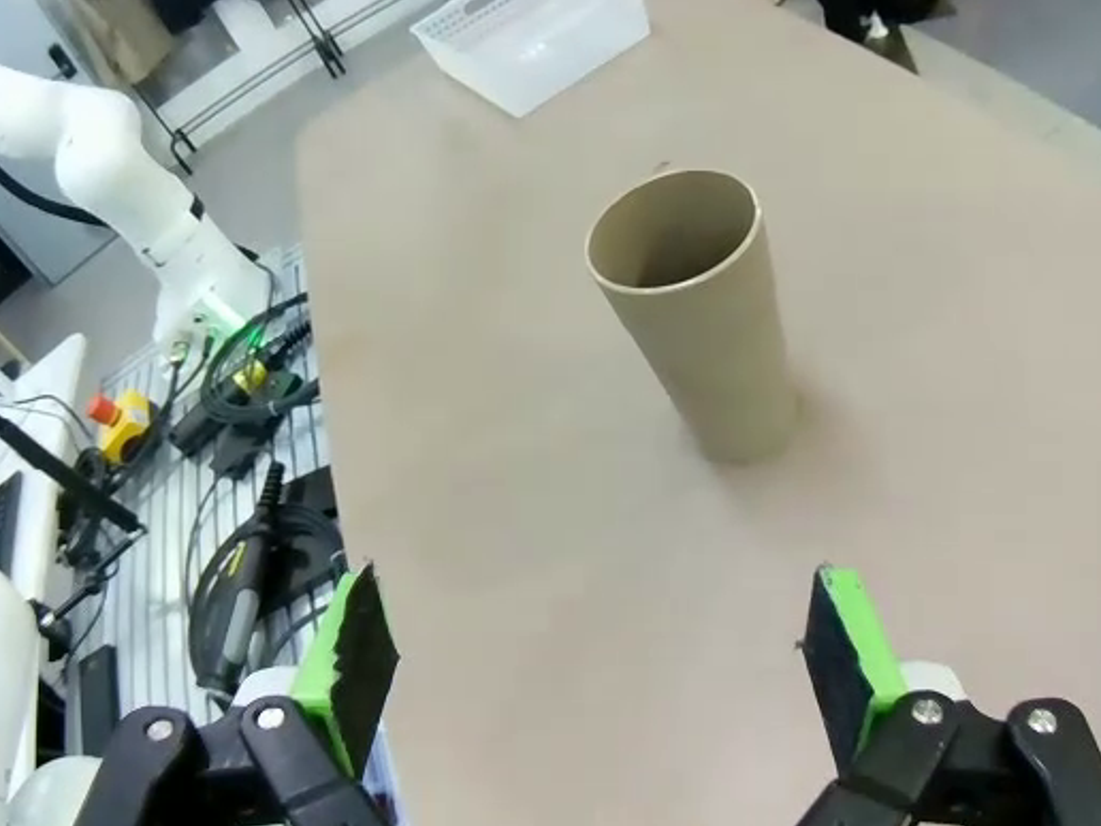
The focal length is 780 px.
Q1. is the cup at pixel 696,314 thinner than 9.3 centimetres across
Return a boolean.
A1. True

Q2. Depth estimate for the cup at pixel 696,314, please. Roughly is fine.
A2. About 34 centimetres from the camera.

